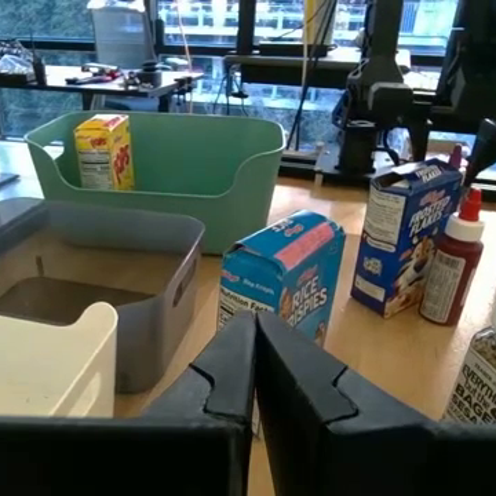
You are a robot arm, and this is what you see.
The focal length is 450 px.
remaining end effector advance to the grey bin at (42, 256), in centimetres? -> approx. 31.6 cm
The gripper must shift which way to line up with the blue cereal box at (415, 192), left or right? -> right
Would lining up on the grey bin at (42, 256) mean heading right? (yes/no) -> no
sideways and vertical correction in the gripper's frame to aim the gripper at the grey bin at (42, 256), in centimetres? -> 17.7 cm to the left, then 9.9 cm down
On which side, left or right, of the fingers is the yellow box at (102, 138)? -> left
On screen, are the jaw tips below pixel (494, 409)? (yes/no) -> no
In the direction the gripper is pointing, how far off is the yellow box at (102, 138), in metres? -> approx. 0.398 m
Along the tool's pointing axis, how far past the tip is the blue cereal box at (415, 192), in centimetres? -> approx. 24.6 cm
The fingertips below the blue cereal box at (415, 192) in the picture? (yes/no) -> yes
